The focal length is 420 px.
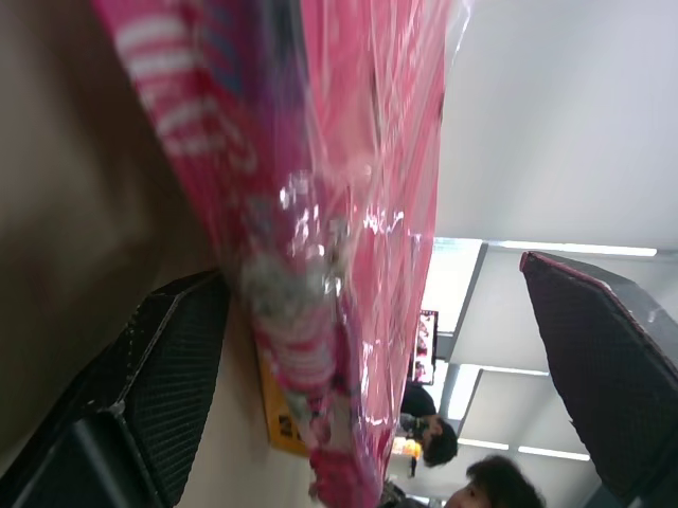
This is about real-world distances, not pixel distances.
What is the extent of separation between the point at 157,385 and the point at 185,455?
1.8 cm

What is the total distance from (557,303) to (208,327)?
0.072 m

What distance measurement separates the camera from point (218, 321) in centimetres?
8.4

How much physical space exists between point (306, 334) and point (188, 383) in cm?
2.3

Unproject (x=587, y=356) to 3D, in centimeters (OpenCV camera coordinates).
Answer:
(4.6, 1.9, 7.7)

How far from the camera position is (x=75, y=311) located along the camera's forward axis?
3.06 inches

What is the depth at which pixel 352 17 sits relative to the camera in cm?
7.8

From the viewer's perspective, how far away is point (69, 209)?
0.240 feet

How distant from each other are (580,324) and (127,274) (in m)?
0.092

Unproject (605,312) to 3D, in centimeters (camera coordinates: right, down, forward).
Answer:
(4.6, 1.0, 7.1)

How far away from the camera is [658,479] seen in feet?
0.202

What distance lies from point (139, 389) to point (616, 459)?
3.07 inches

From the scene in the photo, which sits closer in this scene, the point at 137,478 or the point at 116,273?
the point at 137,478

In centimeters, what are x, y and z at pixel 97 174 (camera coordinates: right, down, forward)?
(-4.5, -1.5, 7.8)

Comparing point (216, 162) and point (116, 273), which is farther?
point (116, 273)

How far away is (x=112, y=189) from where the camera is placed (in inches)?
3.21

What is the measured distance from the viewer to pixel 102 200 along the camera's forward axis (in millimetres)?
80

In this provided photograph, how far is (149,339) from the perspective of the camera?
66 mm

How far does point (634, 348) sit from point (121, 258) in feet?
0.312

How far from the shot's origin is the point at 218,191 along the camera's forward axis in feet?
0.213
